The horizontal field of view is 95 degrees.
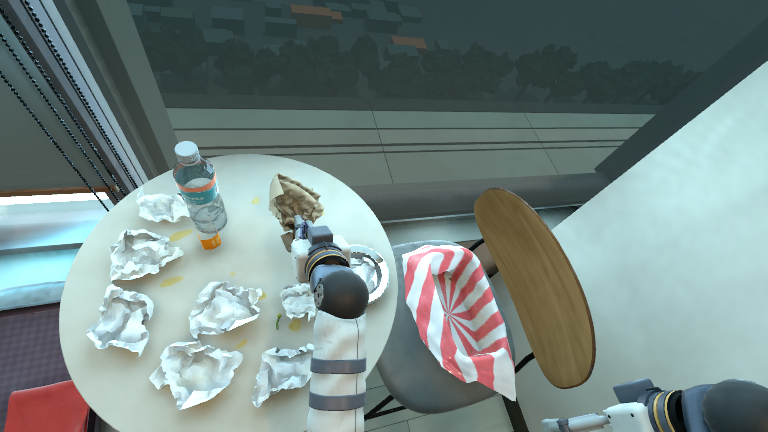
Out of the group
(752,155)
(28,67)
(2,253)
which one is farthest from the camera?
(2,253)

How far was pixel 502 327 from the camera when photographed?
1003mm

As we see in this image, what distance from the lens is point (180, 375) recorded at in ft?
1.876

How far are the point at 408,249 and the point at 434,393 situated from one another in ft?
1.473

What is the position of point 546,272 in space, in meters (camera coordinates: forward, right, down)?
(0.972, 0.443, 0.154)

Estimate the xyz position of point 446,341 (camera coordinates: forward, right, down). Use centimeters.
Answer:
(95.4, 16.7, 33.6)

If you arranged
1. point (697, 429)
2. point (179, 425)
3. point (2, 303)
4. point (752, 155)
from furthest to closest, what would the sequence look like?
1. point (2, 303)
2. point (752, 155)
3. point (179, 425)
4. point (697, 429)

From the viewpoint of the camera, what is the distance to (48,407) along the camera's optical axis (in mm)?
784

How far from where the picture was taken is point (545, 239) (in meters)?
0.972

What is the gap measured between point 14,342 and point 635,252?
165.0 centimetres

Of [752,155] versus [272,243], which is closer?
[272,243]

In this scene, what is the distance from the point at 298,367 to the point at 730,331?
1005 mm

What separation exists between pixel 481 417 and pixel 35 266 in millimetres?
1790

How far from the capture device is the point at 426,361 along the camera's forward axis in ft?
3.427

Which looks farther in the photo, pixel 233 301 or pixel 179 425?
pixel 233 301

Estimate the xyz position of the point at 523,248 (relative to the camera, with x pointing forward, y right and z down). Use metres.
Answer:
(1.032, 0.404, 0.094)

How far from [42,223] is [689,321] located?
1.853 meters

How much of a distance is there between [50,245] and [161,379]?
2.665ft

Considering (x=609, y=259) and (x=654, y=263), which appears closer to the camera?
(x=654, y=263)

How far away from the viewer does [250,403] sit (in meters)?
0.586

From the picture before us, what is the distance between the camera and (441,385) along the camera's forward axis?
1.019 m

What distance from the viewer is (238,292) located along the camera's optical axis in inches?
26.18

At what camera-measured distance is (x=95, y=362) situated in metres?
0.567
